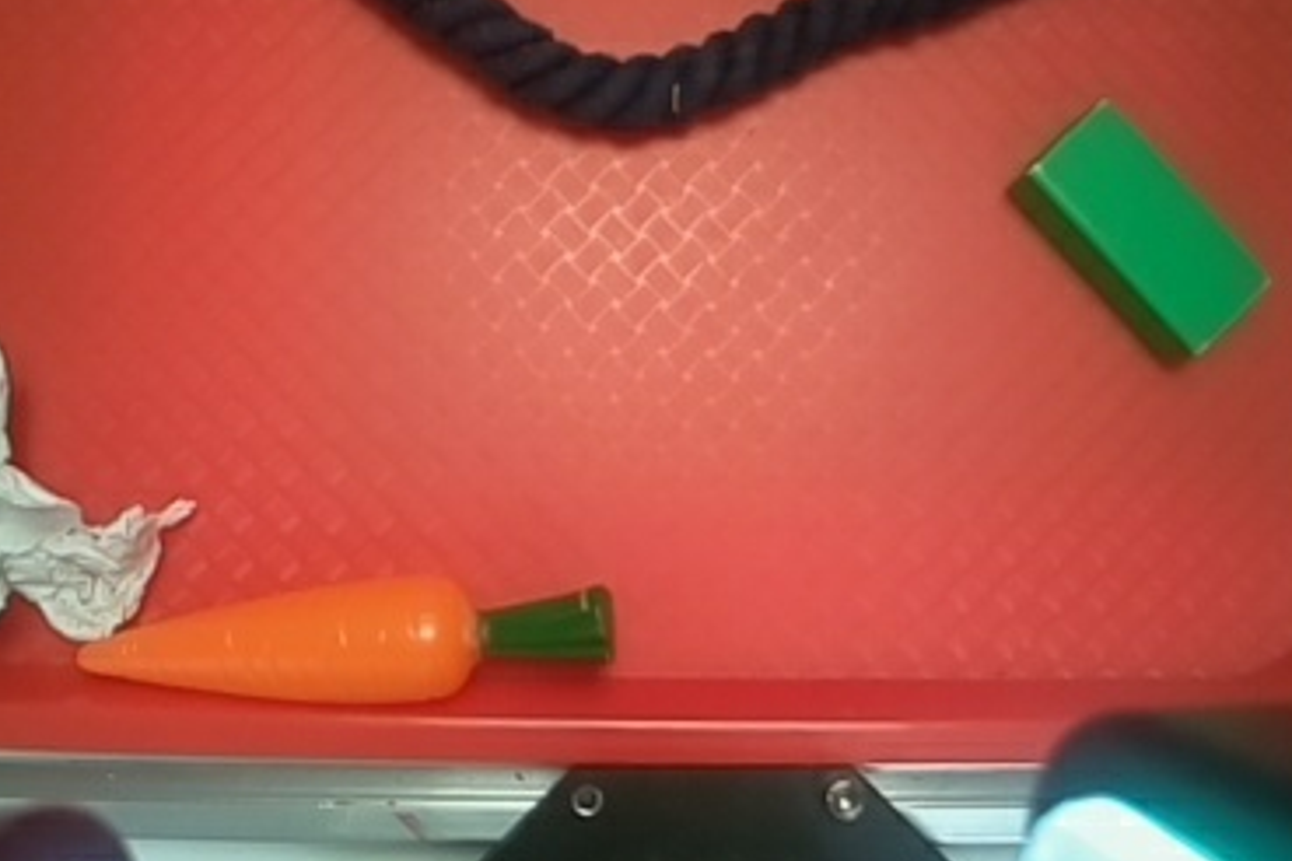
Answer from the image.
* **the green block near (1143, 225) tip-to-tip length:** 6 centimetres
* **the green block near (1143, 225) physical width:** 3 centimetres
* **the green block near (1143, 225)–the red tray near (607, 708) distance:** 17 centimetres
